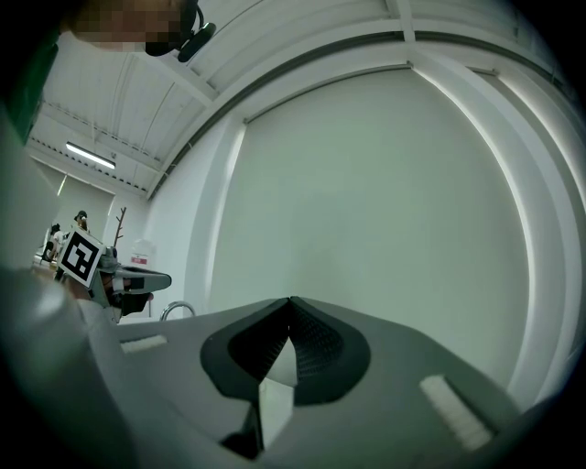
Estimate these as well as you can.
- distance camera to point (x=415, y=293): 11.0 in.
